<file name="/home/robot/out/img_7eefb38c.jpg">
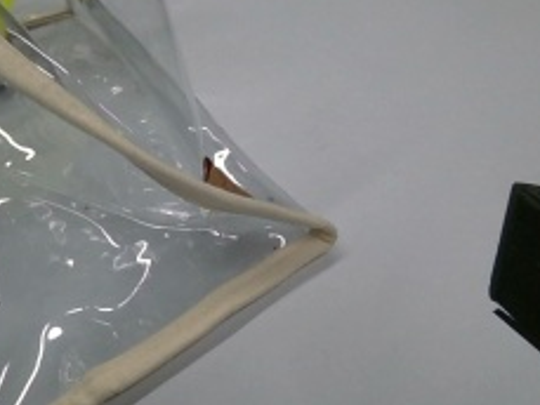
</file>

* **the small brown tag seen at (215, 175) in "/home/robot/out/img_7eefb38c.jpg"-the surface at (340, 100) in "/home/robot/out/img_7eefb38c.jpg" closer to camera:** The small brown tag seen at (215, 175) in "/home/robot/out/img_7eefb38c.jpg".
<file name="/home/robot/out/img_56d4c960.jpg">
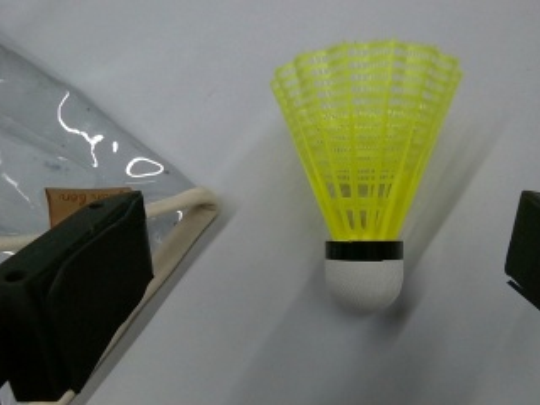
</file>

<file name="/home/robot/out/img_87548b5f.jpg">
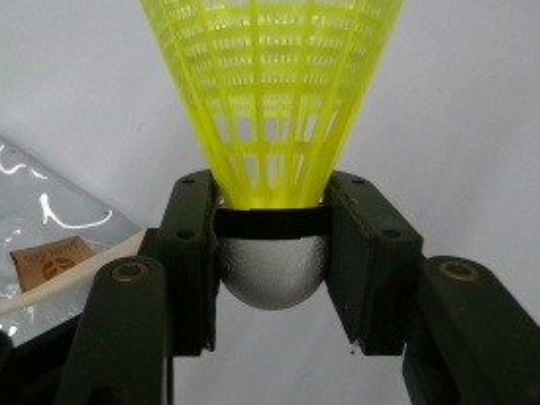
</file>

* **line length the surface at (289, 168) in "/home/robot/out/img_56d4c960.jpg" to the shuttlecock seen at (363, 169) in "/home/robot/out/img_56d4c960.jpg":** 5.2cm.
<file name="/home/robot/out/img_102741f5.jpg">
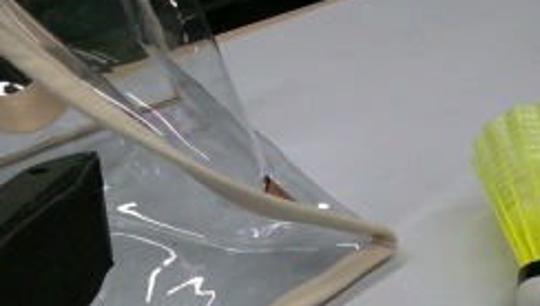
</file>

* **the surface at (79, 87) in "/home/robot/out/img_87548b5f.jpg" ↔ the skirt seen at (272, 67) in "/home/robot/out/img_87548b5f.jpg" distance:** 18.2cm.
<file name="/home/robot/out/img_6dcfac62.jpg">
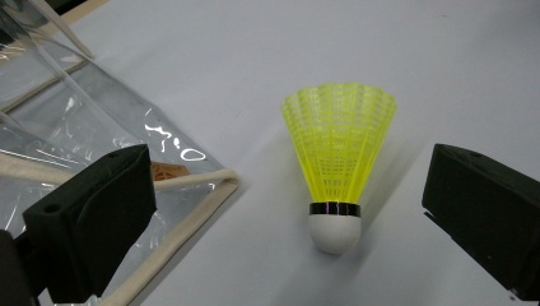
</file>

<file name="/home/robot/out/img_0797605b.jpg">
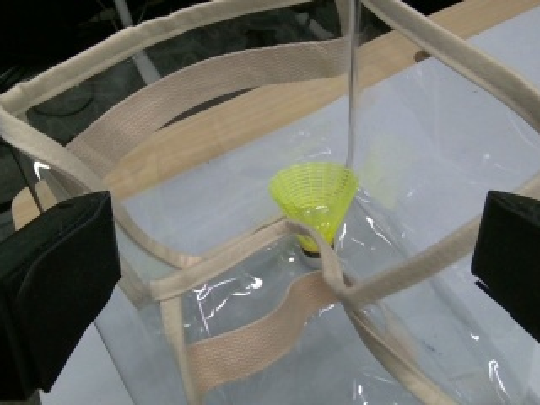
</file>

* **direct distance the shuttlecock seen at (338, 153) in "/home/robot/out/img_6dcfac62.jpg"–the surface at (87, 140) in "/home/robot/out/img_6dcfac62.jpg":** 20.4cm.
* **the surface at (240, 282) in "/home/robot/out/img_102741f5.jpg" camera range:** 19.9cm.
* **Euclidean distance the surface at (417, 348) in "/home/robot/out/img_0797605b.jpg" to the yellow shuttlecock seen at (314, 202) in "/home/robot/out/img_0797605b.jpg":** 13.1cm.
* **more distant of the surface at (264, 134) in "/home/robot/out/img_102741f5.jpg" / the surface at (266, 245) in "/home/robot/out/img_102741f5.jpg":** The surface at (264, 134) in "/home/robot/out/img_102741f5.jpg".
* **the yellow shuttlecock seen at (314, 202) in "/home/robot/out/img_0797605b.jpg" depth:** 27.9cm.
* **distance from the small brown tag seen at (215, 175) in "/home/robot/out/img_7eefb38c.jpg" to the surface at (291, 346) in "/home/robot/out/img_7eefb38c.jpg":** 6.4cm.
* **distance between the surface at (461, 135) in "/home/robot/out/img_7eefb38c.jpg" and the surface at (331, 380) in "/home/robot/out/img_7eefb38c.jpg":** 15.0cm.
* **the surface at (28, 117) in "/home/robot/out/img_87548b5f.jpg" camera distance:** 21.3cm.
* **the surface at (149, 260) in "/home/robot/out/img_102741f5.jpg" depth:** 22.1cm.
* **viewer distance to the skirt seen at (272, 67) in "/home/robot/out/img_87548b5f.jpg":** 6.9cm.
